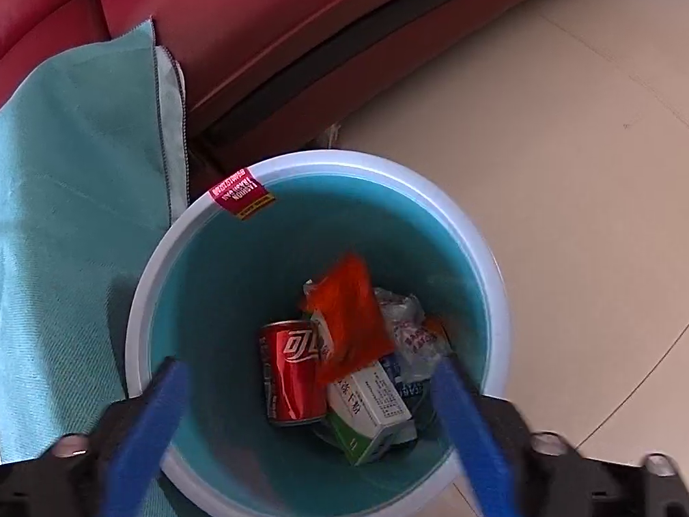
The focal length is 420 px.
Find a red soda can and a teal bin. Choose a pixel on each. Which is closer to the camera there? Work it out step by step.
Red soda can: pixel (292, 393), depth ≈ 36.2 cm
Teal bin: pixel (224, 275), depth ≈ 32.4 cm
Compare the depths: 32.4 < 36.2
Answer: teal bin
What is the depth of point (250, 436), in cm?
32.4
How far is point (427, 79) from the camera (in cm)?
77.0
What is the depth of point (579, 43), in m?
0.693
